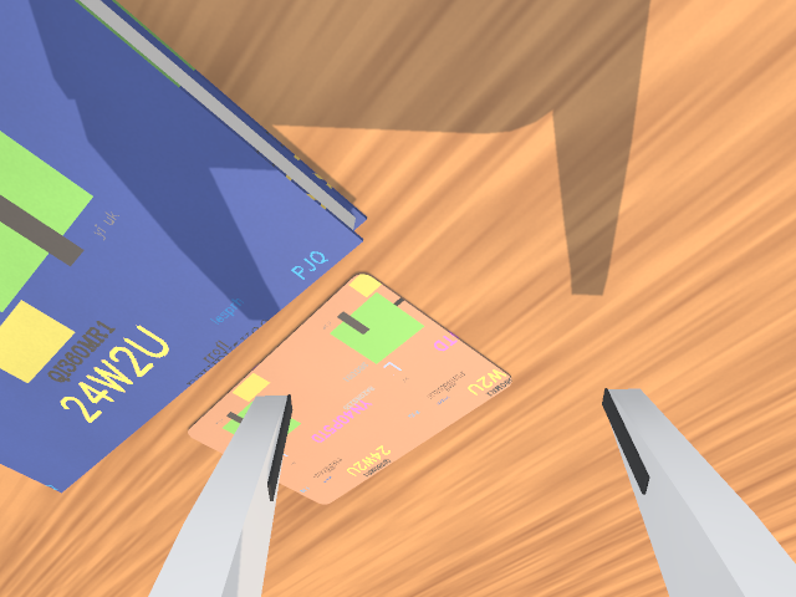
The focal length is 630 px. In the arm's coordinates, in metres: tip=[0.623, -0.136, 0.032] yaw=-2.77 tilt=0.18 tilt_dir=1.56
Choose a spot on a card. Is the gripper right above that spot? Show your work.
Card: pixel (358, 388)
Where the gripper would land: (446, 320)
Gap right in the picture: about -0.024 m
Gap up in the picture: about -0.025 m
Picture right, in the arm's axes = (cos(yaw), sin(yaw)) = (cos(-2.77), sin(-2.77)) = (-0.932, -0.363)
Picture up, in the arm's axes = (-sin(yaw), cos(yaw)) = (0.363, -0.932)
Move = gap right * picture right + gap up * picture up = -0.024 * (-0.932, -0.363) + (-0.025) * (0.363, -0.932) = (0.013, 0.032) m
Target = tip + move = (0.623, -0.136) + (0.013, 0.032) = (0.636, -0.104) m
Distance to move = sqrt(0.013^2 + 0.032^2) = 0.035 m
Lined up (within 0.02 m)? 0.035 >= 0.02, so no
